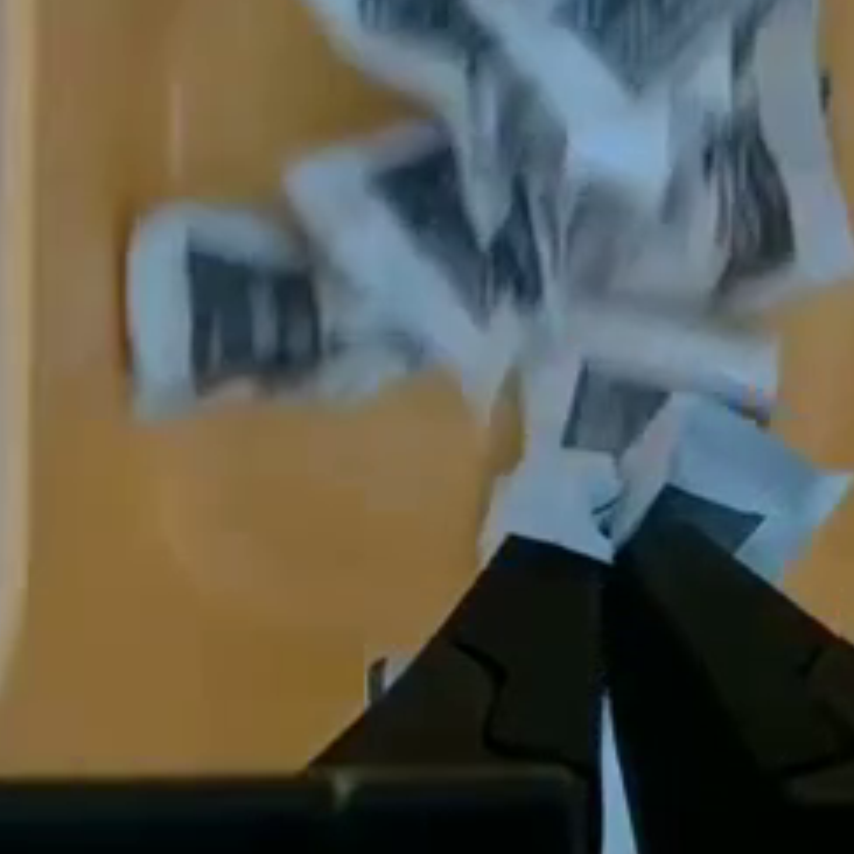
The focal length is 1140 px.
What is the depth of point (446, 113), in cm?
15.8
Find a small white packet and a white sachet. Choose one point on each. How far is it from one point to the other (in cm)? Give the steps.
Small white packet: at (246, 327), depth ≈ 16.8 cm
White sachet: at (449, 281), depth ≈ 16.4 cm
Gap across the image ≈ 3.1 cm
Depth gap = 16.8 - 16.4 = 0.4 cm
Straight-line distance = √(gap across the image² + depth gap²) = √(3.1² + 0.4²) = 3.1 cm
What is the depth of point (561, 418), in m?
0.180
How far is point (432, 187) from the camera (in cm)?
15.9
